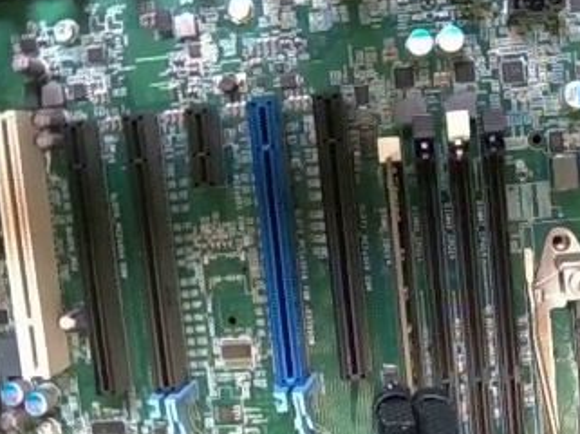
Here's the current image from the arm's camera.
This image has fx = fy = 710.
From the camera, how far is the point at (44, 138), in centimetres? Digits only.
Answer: 23.1
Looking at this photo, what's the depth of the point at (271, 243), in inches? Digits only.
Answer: 8.8
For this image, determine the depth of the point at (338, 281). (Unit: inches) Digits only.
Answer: 8.8
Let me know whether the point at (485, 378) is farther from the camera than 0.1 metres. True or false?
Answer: true
